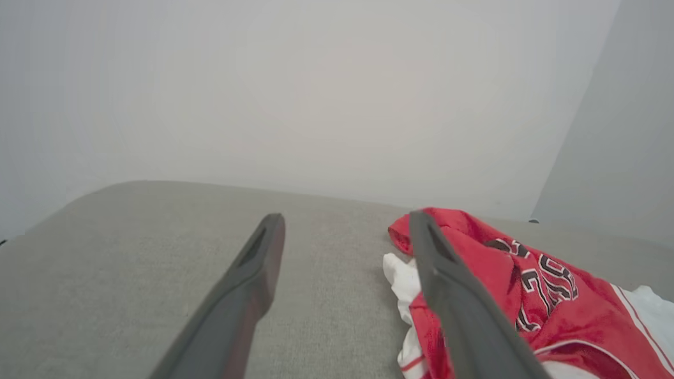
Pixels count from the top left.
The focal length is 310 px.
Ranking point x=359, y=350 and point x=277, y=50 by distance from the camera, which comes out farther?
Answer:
point x=277, y=50
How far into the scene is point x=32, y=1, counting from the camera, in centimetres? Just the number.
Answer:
52.9
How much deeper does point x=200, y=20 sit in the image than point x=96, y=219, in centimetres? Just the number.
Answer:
14.3
